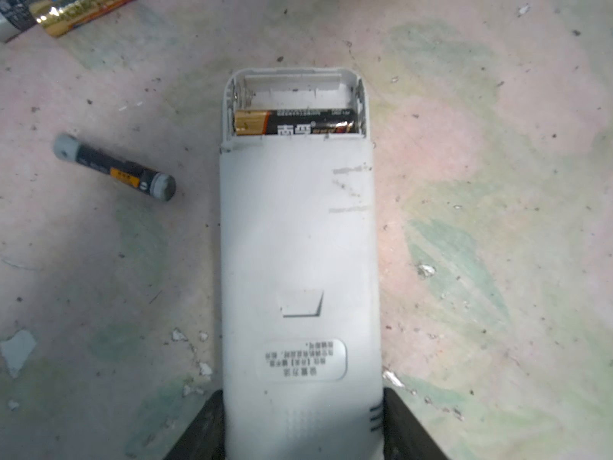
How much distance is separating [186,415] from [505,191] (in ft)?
0.49

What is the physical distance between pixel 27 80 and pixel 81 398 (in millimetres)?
125

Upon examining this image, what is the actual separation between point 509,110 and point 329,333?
112 millimetres

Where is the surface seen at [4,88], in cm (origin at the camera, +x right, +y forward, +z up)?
(-12.7, 11.1, 5.6)

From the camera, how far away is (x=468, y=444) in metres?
0.09

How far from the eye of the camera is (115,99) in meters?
0.11

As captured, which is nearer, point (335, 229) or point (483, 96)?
point (335, 229)

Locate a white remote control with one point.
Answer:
(297, 259)

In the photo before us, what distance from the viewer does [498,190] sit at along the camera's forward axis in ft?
0.35

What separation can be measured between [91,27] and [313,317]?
0.15 meters

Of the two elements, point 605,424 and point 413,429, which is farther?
point 605,424

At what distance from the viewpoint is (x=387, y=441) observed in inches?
3.06

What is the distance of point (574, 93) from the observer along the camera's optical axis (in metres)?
0.11

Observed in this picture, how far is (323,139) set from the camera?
90 mm

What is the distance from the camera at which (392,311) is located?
99 millimetres

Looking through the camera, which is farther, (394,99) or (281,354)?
(394,99)

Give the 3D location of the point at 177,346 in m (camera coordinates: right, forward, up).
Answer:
(-0.050, 0.095, -0.042)

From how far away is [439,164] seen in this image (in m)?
0.11
